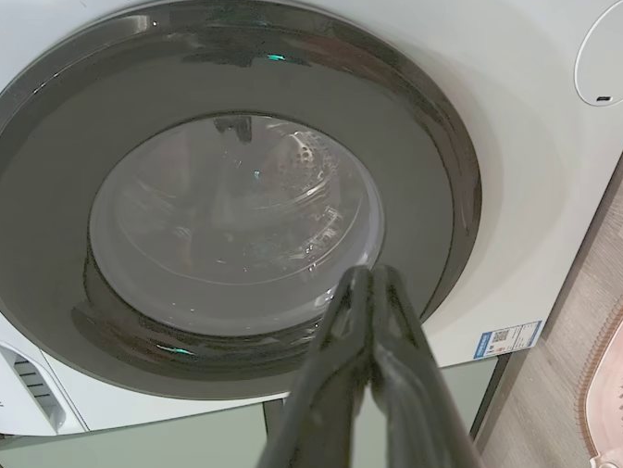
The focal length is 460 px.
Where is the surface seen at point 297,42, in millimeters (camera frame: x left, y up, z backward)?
(11, 148, -346)

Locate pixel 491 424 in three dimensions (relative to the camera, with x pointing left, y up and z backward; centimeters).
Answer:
(-40.7, -43.5, -101.5)

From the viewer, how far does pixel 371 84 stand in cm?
37.6

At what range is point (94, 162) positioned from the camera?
1.331 feet

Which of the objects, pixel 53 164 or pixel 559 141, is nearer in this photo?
pixel 53 164

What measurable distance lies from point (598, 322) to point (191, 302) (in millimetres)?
563

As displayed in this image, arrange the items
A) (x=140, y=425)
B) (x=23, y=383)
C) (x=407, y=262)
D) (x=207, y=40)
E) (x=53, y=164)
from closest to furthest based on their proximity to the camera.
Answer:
(x=207, y=40), (x=53, y=164), (x=407, y=262), (x=23, y=383), (x=140, y=425)

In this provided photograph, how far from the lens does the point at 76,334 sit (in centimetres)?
49.6

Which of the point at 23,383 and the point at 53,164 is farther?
the point at 23,383

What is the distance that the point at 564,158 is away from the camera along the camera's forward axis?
0.499 metres

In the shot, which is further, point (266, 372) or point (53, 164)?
point (266, 372)

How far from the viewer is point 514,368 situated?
0.881 metres

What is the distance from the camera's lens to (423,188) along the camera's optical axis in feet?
1.508

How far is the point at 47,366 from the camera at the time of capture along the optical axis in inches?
22.71

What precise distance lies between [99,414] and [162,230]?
314mm

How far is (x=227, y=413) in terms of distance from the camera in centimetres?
70.9

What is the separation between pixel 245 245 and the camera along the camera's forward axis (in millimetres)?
541

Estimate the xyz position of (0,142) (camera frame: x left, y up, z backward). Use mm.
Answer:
(241, 72, -373)

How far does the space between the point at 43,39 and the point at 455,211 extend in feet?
1.308

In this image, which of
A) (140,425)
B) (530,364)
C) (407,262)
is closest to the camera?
(407,262)

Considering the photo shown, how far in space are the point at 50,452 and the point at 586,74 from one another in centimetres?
84.5

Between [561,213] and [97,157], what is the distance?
0.528 meters

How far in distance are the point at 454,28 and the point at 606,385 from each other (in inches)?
15.91
